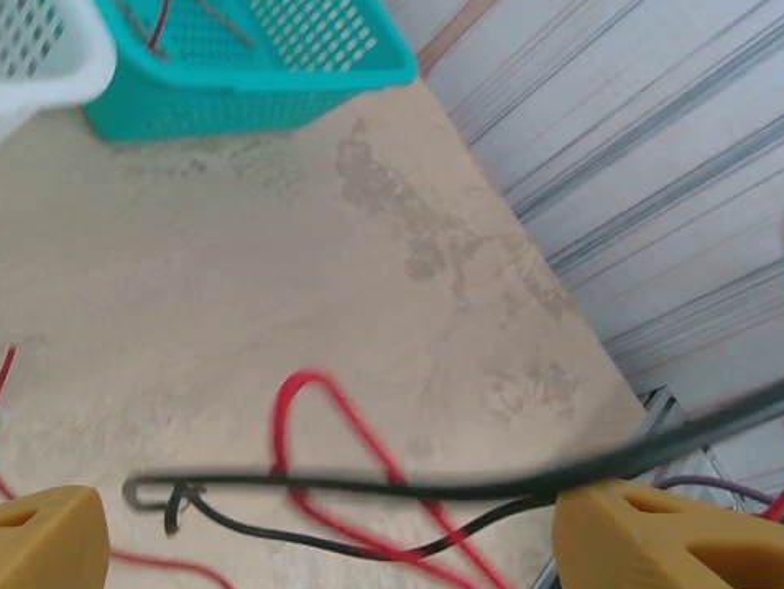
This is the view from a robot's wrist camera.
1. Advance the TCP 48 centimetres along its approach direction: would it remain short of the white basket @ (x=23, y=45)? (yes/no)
No
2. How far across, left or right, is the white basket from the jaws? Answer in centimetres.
left by 15.9
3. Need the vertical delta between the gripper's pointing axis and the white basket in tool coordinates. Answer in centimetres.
up by 3.2
